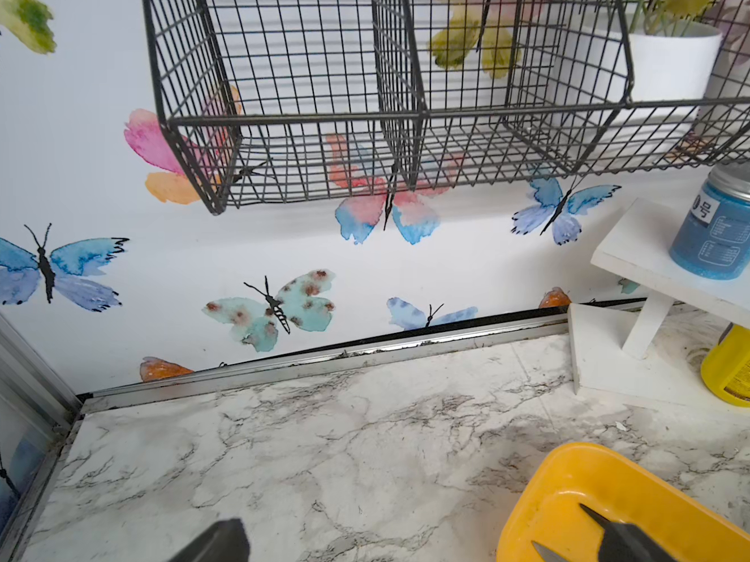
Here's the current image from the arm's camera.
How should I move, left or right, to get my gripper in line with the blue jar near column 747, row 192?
right
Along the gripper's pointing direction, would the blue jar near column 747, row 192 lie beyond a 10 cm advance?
yes
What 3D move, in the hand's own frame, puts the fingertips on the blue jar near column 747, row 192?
right by 26.7 cm, up by 3.8 cm and forward by 26.3 cm
